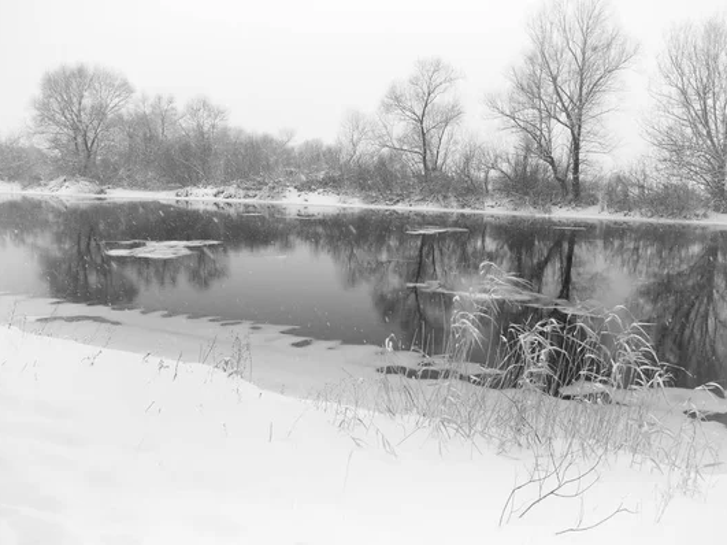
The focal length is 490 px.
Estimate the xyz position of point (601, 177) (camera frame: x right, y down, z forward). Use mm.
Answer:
(16270, -6498, 33129)

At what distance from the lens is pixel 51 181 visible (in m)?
53.6

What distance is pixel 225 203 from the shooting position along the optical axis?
40.5m

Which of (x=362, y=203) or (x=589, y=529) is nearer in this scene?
(x=589, y=529)

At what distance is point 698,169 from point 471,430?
3139cm

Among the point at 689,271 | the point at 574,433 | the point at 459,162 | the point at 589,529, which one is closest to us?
the point at 589,529

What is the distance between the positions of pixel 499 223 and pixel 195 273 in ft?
58.7

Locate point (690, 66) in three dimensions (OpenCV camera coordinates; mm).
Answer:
(19975, -12577, 29501)

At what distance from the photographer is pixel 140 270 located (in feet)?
40.1

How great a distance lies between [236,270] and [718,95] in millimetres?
31075

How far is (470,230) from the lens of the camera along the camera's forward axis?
22.0m

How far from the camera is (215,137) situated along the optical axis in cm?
6307

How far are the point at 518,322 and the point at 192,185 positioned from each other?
45.0 m

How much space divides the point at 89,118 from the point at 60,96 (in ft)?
11.4

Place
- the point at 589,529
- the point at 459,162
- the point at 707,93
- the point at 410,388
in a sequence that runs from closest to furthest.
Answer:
the point at 589,529 → the point at 410,388 → the point at 707,93 → the point at 459,162

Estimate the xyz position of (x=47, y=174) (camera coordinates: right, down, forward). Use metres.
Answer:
(-34.86, -10.80, 54.85)

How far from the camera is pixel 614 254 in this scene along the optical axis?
16246mm

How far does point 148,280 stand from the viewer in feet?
37.0

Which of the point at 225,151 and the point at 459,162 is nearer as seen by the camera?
the point at 459,162

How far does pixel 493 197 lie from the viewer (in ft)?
116

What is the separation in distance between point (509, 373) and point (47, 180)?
6113 centimetres

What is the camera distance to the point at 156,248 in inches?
607

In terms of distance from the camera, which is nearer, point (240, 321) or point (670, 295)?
point (240, 321)
